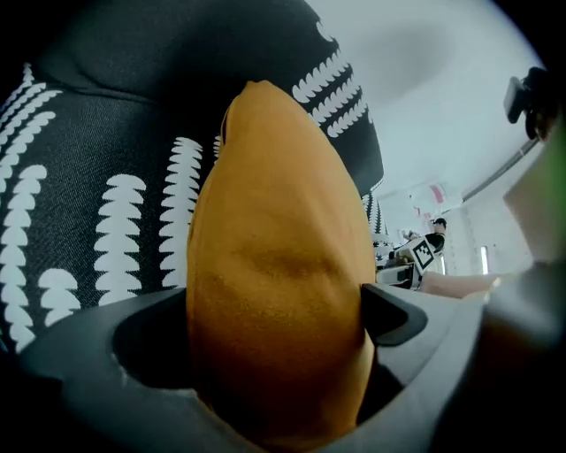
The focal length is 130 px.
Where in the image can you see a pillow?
(274, 302)
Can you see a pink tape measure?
No
